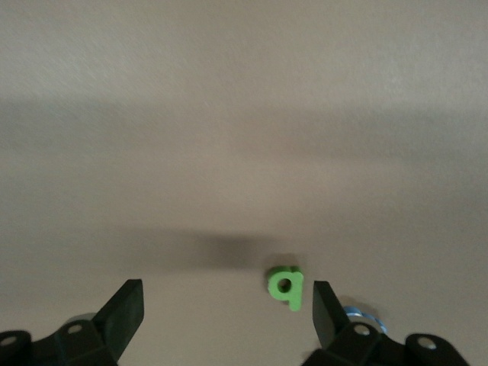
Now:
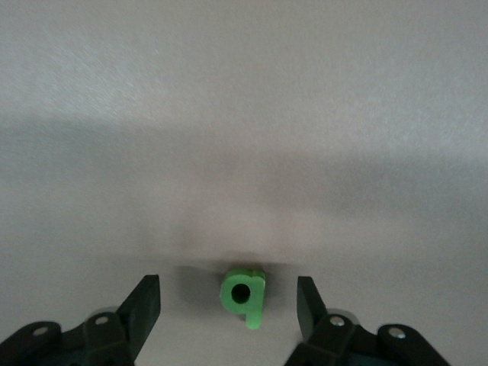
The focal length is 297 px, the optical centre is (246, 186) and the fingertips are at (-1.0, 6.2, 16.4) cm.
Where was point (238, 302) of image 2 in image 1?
[282, 292]
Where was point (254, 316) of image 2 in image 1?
[295, 301]
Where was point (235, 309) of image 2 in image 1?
[280, 297]
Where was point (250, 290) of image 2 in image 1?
[291, 283]
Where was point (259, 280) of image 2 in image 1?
[298, 274]
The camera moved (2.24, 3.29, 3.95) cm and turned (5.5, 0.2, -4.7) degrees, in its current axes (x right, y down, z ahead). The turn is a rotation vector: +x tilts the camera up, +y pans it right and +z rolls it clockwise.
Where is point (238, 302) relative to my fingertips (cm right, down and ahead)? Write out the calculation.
Same point in image 1: (282, 292)
Lens distortion: small
With the camera's turn undone = (282, 292) rotated by (-5.5, -0.2, 4.7) degrees = (272, 328)
Parallax in x = 272 - 238 = 34 px
Pixels from centre = 272 - 246 = 26 px
Depth = (focal length × move right - pixels from centre × move ahead) / parallax = (297 × 2.24 - 26 × 3.95) / 34 = (665.28 - 102.7) / 34 = 562.58 / 34 = 16.5 cm
Right of the camera = (x - centre x) × depth / focal length = (238 - 246) × 16.5 / 297 = -0.4 cm
Down from the camera = (y - centre y) × depth / focal length = (302 - 186) × 16.5 / 297 = 6.4 cm
Offset = (right, down, depth) - fingertips = (-0.4, 6.4, 16.5) - (-1.0, 6.2, 16.4) = (0.6, 0.2, 0.1) cm
Is that point where the fingertips would close? yes
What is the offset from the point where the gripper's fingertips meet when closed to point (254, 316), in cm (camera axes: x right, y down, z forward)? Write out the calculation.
Same point in image 1: (295, 301)
Lens distortion: small
With the camera's turn undone = (295, 301) rotated by (-5.5, -0.2, 4.7) degrees = (285, 339)
Parallax in x = 285 - 254 = 31 px
Pixels from centre = 285 - 246 = 39 px
Depth = (focal length × move right - pixels from centre × move ahead) / parallax = (297 × 2.24 - 39 × 3.95) / 31 = (665.28 - 154.05) / 31 = 511.23 / 31 = 16.5 cm
Right of the camera = (x - centre x) × depth / focal length = (254 - 246) × 16.5 / 297 = 0.4 cm
Down from the camera = (y - centre y) × depth / focal length = (316 - 186) × 16.5 / 297 = 7.2 cm
Offset = (right, down, depth) - fingertips = (0.4, 7.2, 16.5) - (-1.0, 6.2, 16.4) = (1.4, 1.0, 0.1) cm
Is that point where the fingertips would close? maybe
